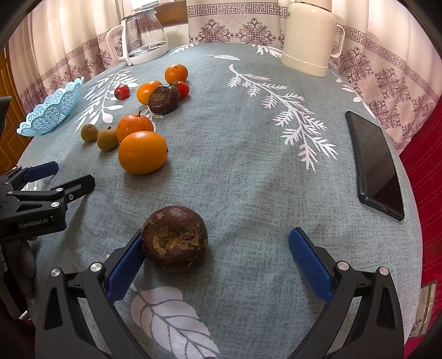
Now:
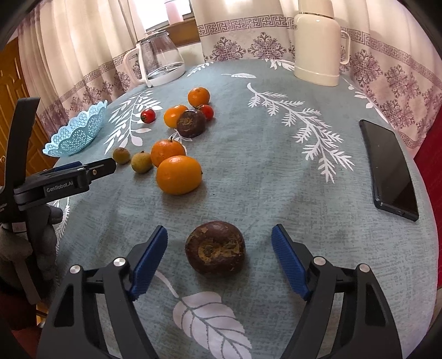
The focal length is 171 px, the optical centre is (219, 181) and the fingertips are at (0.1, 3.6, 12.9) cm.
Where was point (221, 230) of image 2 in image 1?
[178, 217]
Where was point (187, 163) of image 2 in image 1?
[152, 139]
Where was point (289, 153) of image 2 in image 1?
[267, 136]
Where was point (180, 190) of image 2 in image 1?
[143, 169]
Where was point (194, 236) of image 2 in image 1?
[149, 223]
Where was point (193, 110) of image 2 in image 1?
[168, 85]
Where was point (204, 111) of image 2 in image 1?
[179, 87]
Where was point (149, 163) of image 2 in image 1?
[115, 140]
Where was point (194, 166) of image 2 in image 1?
[160, 143]
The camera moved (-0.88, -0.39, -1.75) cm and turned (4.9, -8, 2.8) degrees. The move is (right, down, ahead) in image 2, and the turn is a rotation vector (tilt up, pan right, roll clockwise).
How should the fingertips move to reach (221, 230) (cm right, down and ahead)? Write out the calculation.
Match in image 1: (178, 217)
Lens distortion: too large to triangulate
Depth by eye ≈ 10.8 cm
Right of the camera = (x − centre x) × depth / focal length = (221 − 219) × 10.8 / 171 = 0.1 cm
Down from the camera = (y − centre y) × depth / focal length = (230 − 181) × 10.8 / 171 = 3.1 cm
Offset = (right, down, depth) − fingertips = (0.1, 3.1, 10.8) − (0.1, 3.6, 12.9) = (0.0, -0.5, -2.1) cm
Would closing now pinch that exact spot? yes
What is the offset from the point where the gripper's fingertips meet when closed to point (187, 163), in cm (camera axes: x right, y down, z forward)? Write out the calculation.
Match in image 1: (152, 139)
Lens distortion: too large to triangulate
Depth by eye ≈ 15.4 cm
Right of the camera = (x − centre x) × depth / focal length = (187 − 219) × 15.4 / 171 = -2.9 cm
Down from the camera = (y − centre y) × depth / focal length = (163 − 181) × 15.4 / 171 = -1.6 cm
Offset = (right, down, depth) − fingertips = (-2.9, -1.6, 15.4) − (0.1, 3.6, 12.9) = (-3.0, -5.2, 2.5) cm
Would closing now pinch that exact spot? no
